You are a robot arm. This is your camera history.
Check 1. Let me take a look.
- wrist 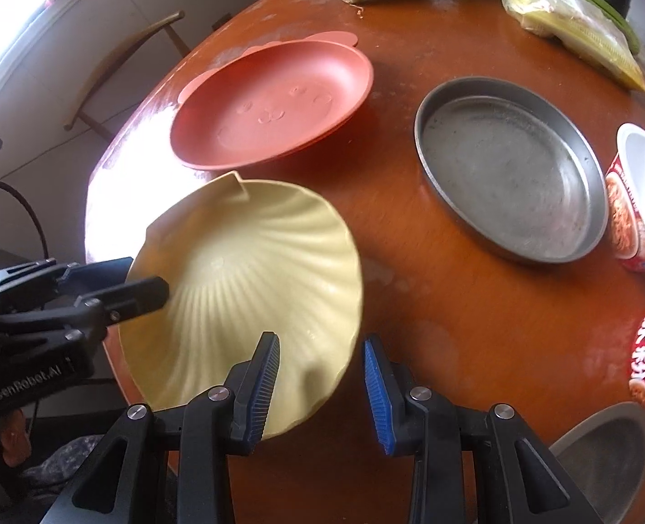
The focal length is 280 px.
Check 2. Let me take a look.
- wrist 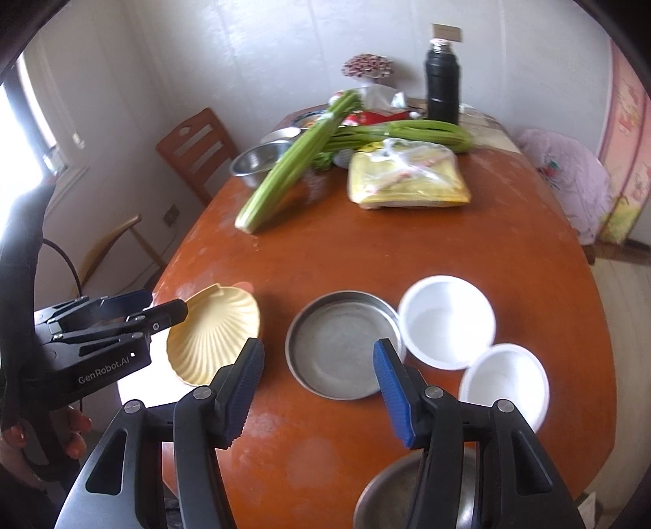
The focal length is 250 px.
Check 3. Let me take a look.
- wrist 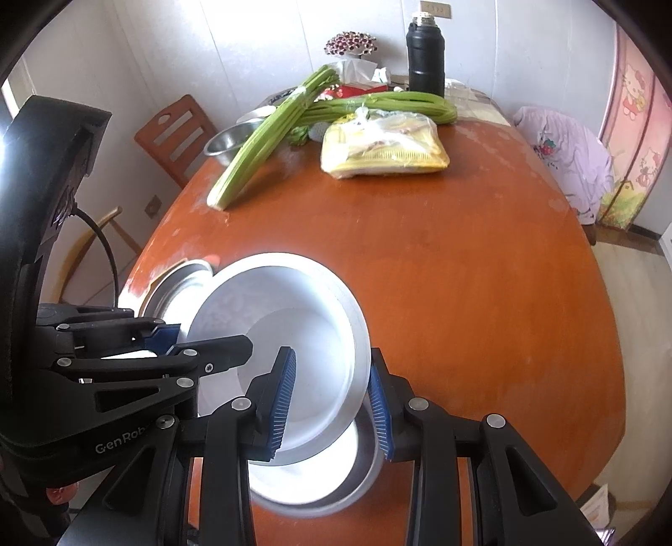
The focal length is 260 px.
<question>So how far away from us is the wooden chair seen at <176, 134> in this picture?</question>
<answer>Around 85.7 centimeters.</answer>
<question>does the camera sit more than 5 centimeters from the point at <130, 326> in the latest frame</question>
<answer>Yes.</answer>
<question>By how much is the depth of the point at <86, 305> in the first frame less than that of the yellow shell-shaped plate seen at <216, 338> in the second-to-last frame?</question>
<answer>21.7 centimeters.</answer>
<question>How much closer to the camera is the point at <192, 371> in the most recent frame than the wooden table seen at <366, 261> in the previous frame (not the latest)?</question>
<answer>26.5 centimeters.</answer>
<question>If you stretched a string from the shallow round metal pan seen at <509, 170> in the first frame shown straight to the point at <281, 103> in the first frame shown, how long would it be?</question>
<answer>Around 16.7 centimeters.</answer>
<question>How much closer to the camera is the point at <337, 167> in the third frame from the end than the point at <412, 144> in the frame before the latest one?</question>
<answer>26.3 centimeters.</answer>
